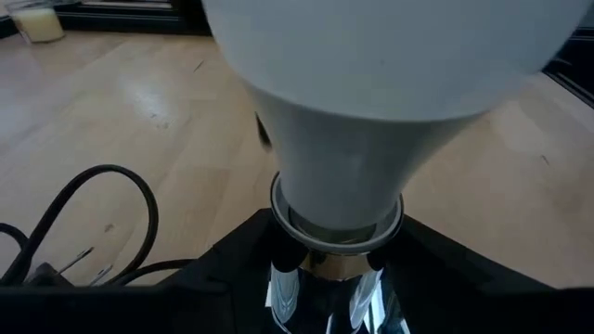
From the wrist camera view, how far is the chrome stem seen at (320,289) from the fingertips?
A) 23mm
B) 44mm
A) 23mm

